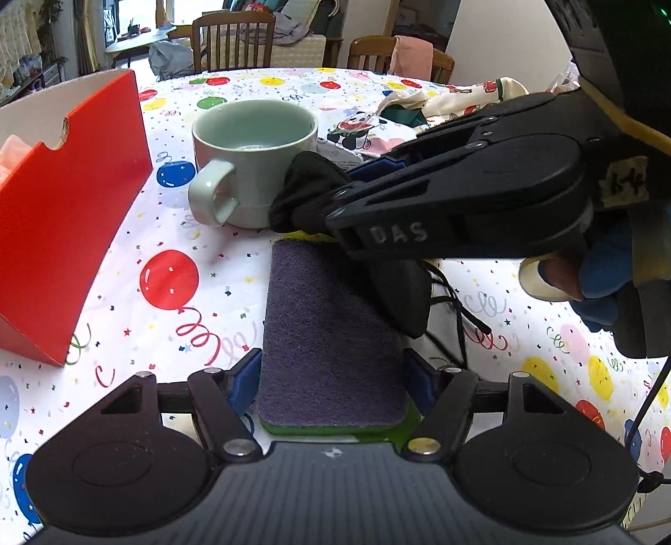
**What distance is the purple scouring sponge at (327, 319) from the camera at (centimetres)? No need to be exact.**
Approx. 15 centimeters

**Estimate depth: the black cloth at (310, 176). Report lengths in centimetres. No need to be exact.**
Approx. 16 centimeters

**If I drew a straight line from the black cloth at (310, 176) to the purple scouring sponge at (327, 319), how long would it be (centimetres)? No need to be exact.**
Approx. 7 centimeters

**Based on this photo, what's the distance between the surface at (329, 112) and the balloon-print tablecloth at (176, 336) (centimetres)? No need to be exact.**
Approx. 26 centimeters

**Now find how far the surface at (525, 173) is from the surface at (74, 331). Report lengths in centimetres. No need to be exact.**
Approx. 24 centimeters

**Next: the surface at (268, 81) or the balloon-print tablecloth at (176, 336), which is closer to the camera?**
The balloon-print tablecloth at (176, 336)

